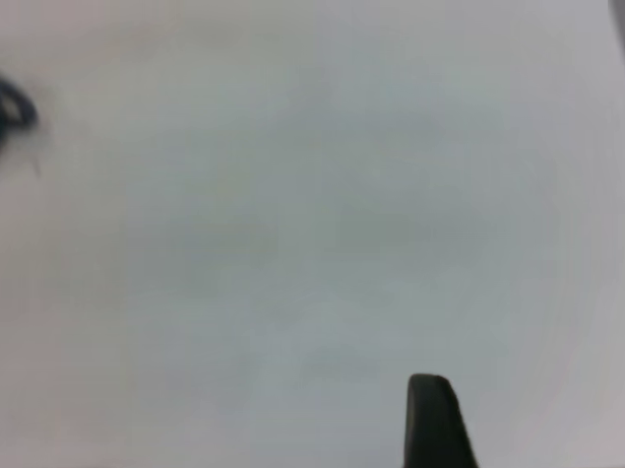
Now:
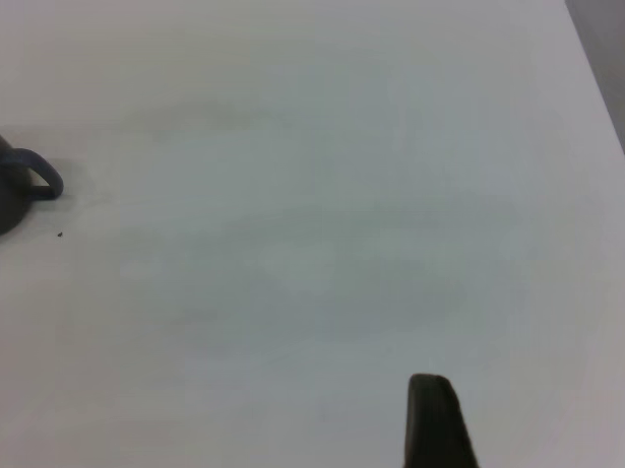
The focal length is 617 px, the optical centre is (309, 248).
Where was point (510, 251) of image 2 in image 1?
[513, 199]
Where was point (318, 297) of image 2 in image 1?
[314, 246]
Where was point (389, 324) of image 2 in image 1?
[387, 274]
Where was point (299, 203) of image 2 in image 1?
[295, 147]
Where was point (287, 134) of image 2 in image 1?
[282, 71]
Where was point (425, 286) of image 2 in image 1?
[424, 235]
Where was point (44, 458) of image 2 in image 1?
[37, 407]
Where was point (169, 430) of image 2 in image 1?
[163, 380]
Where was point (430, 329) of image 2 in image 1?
[428, 279]
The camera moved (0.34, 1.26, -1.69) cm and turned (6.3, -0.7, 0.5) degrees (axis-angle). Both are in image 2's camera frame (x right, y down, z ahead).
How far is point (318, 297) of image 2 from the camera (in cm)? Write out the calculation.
In image 1: (314, 246)
Lens distortion: small
With the camera's turn undone = (314, 246) rotated by (-6.3, 0.7, -0.5) degrees = (322, 314)
Parallax in y = 314 - 297 = 17 px
Pixels from centre = 314 - 248 = 66 px
Depth = (focal length * move down - pixels from centre * move ahead) / parallax = (617 * 1.26 - 66 * (-1.69)) / 17 = (777.42 - (-111.54)) / 17 = 888.96 / 17 = 52.3 cm
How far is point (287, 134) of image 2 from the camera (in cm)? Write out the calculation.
In image 1: (282, 71)
Lens distortion: small
With the camera's turn undone = (282, 71) rotated by (-6.3, 0.7, -0.5) degrees = (289, 143)
Parallax in y = 143 - 134 = 9 px, too small to triangulate
Depth by eye ≈ 61.1 cm
